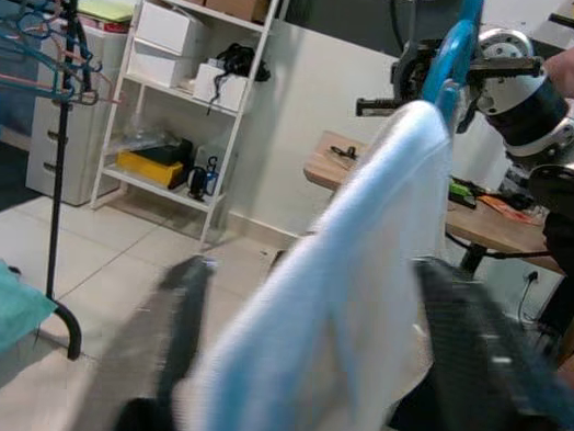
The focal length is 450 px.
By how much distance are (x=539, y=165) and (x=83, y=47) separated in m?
0.89

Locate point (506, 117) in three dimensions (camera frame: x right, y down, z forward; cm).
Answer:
(19.3, -8.6, 39.1)

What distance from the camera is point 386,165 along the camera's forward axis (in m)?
0.10

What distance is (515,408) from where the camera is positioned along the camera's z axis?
67 millimetres

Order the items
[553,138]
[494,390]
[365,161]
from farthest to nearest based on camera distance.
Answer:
[553,138] > [365,161] > [494,390]

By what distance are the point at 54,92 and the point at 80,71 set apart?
5.23 inches

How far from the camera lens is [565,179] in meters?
0.38

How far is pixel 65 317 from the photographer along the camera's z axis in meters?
1.09

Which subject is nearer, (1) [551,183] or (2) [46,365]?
(1) [551,183]

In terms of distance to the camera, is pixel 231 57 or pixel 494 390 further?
pixel 231 57

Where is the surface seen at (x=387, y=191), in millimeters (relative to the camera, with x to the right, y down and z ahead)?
(22, -5, 97)

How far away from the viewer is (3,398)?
971 millimetres

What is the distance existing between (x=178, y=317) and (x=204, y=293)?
11 mm

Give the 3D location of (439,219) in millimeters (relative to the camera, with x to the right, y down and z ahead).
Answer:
(52, 1, 150)

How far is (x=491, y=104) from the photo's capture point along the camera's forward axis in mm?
393

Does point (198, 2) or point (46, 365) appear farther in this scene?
point (198, 2)

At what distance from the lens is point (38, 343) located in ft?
3.66

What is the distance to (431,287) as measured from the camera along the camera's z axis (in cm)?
9.7

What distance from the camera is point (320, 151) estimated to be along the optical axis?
1.12m

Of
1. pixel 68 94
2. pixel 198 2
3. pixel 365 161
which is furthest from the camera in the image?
pixel 198 2

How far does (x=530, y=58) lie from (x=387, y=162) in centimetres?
22.3

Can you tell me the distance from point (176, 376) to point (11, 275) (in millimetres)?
1177
